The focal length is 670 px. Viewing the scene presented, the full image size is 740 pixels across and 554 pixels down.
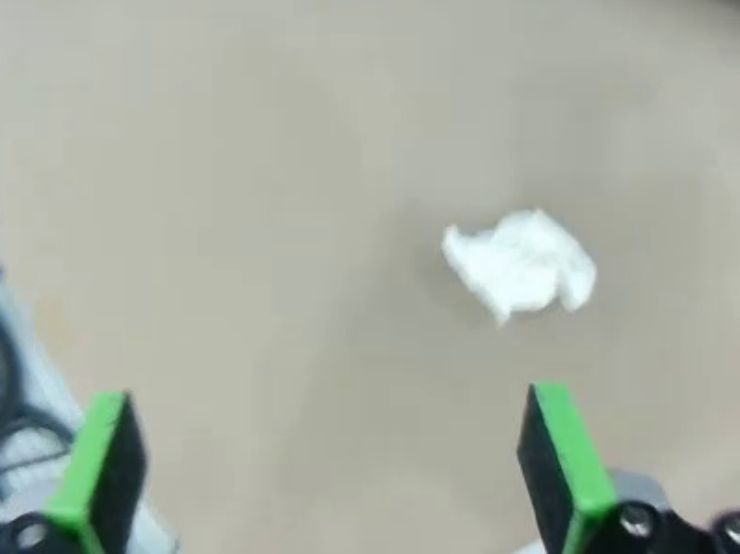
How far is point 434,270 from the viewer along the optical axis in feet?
1.401

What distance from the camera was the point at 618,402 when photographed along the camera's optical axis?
410mm

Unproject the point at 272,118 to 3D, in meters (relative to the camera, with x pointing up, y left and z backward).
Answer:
(0.105, 0.065, -0.439)

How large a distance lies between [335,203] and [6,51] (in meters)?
0.319

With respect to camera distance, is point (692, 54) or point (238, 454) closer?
point (692, 54)

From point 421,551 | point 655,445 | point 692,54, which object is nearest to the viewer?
point 692,54

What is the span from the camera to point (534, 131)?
0.399m

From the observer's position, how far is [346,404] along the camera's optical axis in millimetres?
457

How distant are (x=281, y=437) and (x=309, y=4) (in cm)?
30.0

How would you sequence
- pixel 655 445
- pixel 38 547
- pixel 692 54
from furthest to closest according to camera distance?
pixel 655 445, pixel 692 54, pixel 38 547

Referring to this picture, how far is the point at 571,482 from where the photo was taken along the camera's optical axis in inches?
4.11

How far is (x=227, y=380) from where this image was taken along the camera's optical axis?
18.83 inches

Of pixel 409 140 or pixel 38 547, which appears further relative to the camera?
pixel 409 140

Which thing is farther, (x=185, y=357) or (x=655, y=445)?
(x=185, y=357)

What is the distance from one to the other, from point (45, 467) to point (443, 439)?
521mm

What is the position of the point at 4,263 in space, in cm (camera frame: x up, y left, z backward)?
(0.9, 31.0, -51.9)

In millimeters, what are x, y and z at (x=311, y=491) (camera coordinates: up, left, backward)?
(-156, 43, -476)

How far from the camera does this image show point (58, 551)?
3.48 inches

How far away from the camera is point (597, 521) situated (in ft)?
0.319

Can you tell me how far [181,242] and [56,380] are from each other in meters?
0.343

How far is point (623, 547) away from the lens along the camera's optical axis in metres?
0.089

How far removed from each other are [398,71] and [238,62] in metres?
0.112

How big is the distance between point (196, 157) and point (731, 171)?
354 millimetres
